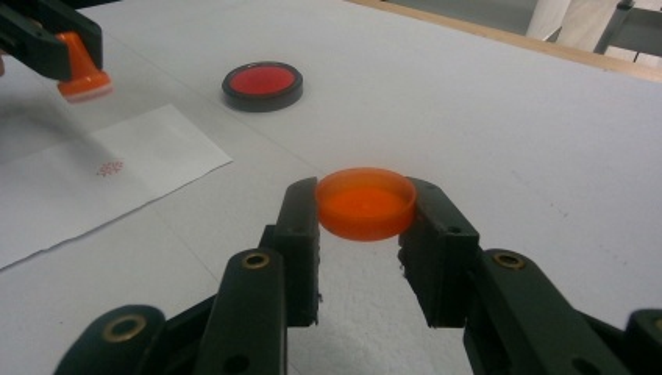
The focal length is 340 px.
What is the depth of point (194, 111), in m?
0.279
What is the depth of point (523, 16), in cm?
139.4
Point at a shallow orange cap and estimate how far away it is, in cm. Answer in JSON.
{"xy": [367, 205], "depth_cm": 9.4}
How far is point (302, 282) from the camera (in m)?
0.074
